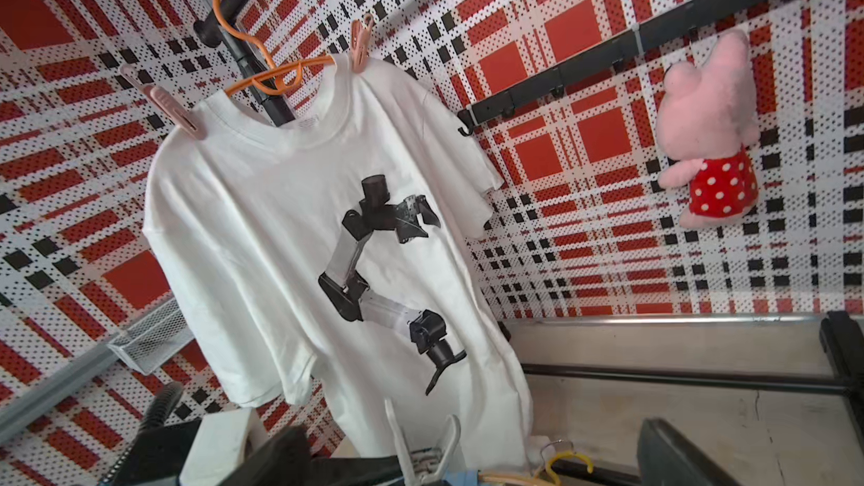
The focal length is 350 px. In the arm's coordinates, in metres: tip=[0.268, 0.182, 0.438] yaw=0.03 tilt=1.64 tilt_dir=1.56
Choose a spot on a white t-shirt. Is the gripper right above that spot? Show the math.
White t-shirt: pixel (254, 190)
Spot straight below the gripper: below the image
Gap right in the image ≈ -0.228 m
Gap up in the image ≈ 0.330 m
Image right, in the arm's axes = (cos(yaw), sin(yaw)) = (cos(0.03), sin(0.03)) = (1.000, 0.030)
Image up, in the arm's axes = (-sin(yaw), cos(yaw)) = (-0.030, 1.000)
Move = gap right × image right + gap up × image up = -0.228 × (1.000, 0.030) + 0.330 × (-0.030, 1.000) = (-0.238, 0.323) m
New position = tip + move = (0.268, 0.182) + (-0.238, 0.323) = (0.030, 0.505) m
Distance to move = √((-0.238)² + 0.323²) = 0.401 m
Lined up (within 0.02 m)? 0.401 ≥ 0.02, so no
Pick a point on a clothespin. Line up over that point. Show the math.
Clothespin: pixel (163, 101)
Spot straight below the gripper: below the image
Gap right in the image ≈ -0.230 m
Gap up in the image ≈ 0.292 m
Image right, in the arm's axes = (cos(yaw), sin(yaw)) = (cos(0.03), sin(0.03)) = (1.000, 0.030)
Image up, in the arm's axes = (-sin(yaw), cos(yaw)) = (-0.030, 1.000)
Move = gap right × image right + gap up × image up = -0.230 × (1.000, 0.030) + 0.292 × (-0.030, 1.000) = (-0.239, 0.285) m
New position = tip + move = (0.268, 0.182) + (-0.239, 0.285) = (0.029, 0.467) m
Distance to move = √((-0.239)² + 0.285²) = 0.372 m
Lined up before moving (within 0.02 m)? 0.372 ≥ 0.02, so no
